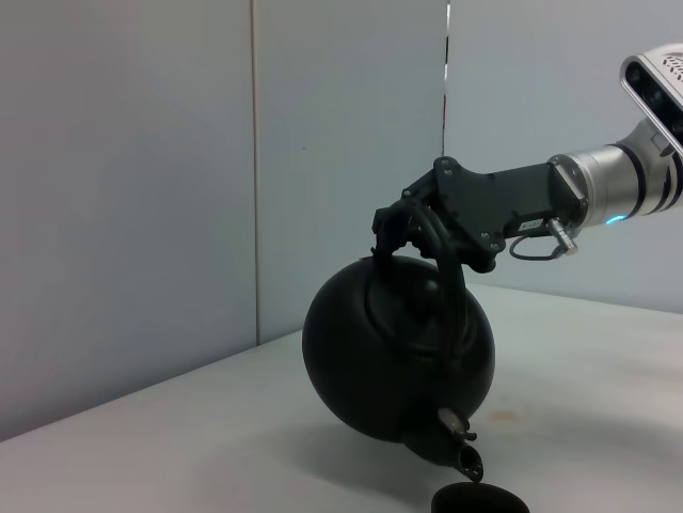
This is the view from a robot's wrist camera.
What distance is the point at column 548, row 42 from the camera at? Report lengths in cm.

87.5

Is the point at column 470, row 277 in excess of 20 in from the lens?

Yes

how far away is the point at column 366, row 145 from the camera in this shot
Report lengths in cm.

82.4

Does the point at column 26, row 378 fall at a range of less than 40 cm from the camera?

No

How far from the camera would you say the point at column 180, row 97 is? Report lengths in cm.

58.7

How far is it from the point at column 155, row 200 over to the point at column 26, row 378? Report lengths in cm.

18.0

